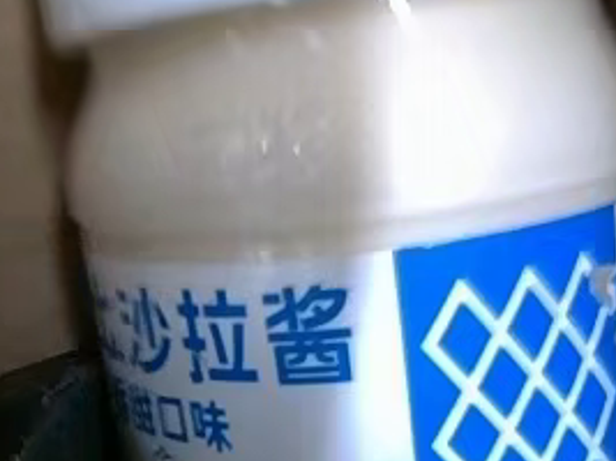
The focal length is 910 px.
**Question:** How far is pixel [416, 319] from where the picture was taken? In inches, please. A rough figure will do. Just the number.
**Answer:** 3

**Question:** please estimate depth for pixel [155, 335]
In inches, please. A rough figure will do. Just the number.
**Answer:** 3

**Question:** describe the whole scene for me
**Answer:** Close-up, slightly blurry view of a jar of salad dressing filled with something creamy white, with Chinese text in blue on a white label and a blue panel with a white lattice pattern. There's a bright glare down the right side of the jar. The background on the left is brownish, with a dark object in the lower corner.

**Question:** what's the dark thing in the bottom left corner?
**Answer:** a dark, straight-edged object, unclear what

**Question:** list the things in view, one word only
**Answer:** jar

